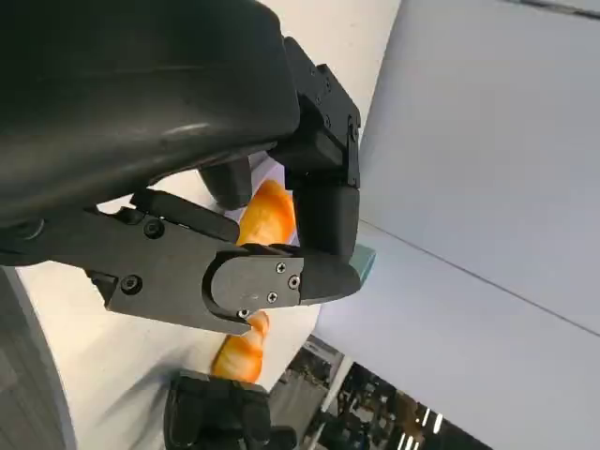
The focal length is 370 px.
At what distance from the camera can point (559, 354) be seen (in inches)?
24.25

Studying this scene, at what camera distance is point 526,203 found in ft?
1.799

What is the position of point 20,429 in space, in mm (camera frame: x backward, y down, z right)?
(-1007, 563, -785)

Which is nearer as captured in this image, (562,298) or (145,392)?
(145,392)

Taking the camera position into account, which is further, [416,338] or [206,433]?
[416,338]

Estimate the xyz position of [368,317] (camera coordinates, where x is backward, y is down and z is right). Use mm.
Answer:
(-843, 208, 146)

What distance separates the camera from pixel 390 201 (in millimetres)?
677

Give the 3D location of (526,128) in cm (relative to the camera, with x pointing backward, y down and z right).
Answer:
(-50.6, -13.6, 30.6)

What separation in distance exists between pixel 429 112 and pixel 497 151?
0.115 metres

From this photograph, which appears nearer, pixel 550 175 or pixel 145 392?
pixel 145 392

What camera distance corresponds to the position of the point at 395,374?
87.1 centimetres

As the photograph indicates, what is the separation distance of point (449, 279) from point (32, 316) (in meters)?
0.639

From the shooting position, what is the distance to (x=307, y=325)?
913mm

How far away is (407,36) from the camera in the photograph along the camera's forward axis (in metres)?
0.534

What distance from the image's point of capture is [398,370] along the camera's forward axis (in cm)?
85.9

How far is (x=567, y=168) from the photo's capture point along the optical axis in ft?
1.637

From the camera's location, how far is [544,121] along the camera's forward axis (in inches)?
19.30

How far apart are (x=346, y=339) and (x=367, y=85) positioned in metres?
0.619

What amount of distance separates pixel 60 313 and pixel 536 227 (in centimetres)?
60.1

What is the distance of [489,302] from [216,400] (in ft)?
1.694

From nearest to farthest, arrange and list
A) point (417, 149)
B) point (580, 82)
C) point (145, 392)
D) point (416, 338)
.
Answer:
point (145, 392), point (580, 82), point (417, 149), point (416, 338)

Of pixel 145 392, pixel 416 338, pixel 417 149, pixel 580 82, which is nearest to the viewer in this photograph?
pixel 145 392

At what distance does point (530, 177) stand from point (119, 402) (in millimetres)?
569
